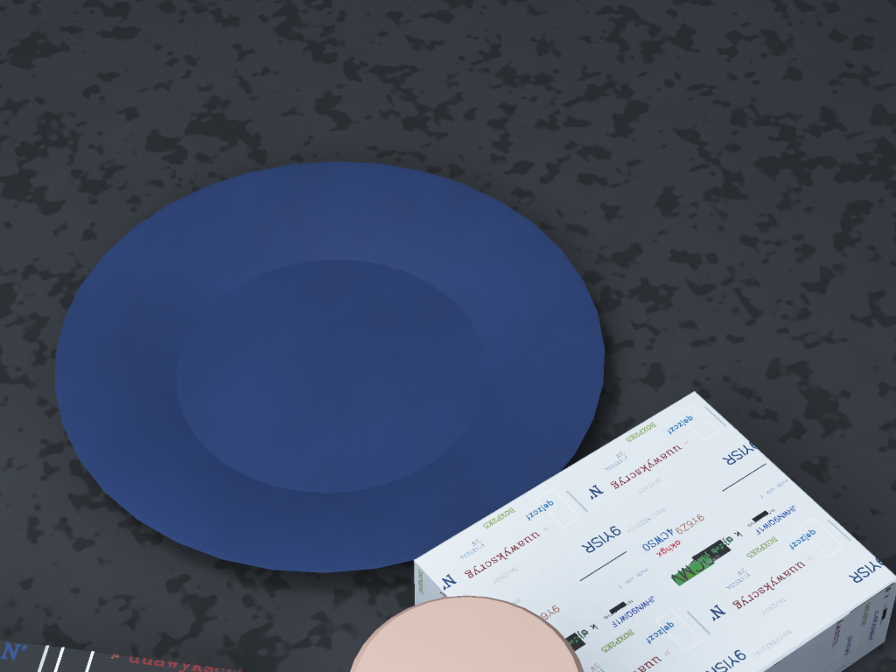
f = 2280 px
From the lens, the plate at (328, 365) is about 33.8 inches away.
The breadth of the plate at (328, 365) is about 8.0 inches.
